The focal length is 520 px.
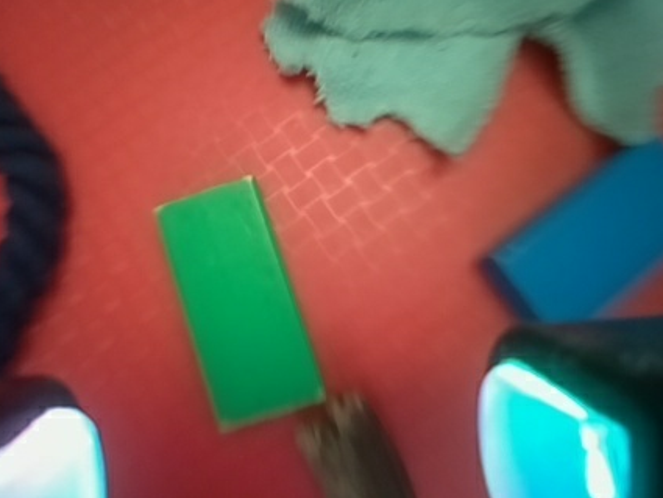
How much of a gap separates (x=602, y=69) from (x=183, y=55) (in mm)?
135

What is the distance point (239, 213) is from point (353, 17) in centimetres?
7.3

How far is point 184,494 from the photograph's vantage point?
0.152 meters

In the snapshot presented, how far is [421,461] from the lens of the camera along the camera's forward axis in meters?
0.156

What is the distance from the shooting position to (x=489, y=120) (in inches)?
6.59

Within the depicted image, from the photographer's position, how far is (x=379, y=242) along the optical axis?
0.163 m

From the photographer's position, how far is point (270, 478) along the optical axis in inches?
6.04

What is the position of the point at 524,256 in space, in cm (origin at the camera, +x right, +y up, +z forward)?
(5.4, -0.2, 14.8)

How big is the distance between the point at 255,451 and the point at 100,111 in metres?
0.119

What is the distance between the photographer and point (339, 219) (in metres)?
0.163

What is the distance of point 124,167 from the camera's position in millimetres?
162

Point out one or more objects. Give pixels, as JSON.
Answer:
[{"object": "green block", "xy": [241, 303]}]

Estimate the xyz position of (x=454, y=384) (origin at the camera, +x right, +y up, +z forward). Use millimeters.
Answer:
(37, -41, 159)

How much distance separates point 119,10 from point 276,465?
15.7cm

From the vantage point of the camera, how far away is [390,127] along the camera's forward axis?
0.545 feet
